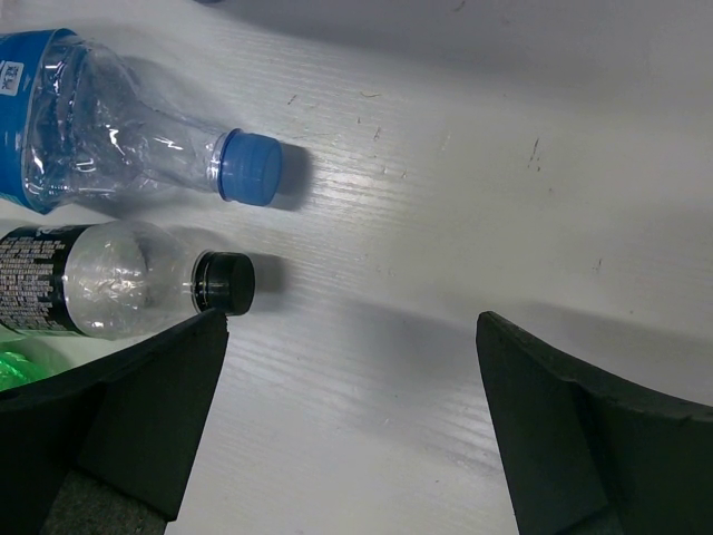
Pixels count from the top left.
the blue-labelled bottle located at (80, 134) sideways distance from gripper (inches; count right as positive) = -4.8
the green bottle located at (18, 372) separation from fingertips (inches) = 8.7
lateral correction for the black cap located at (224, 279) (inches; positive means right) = -2.3
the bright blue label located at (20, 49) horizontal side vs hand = left
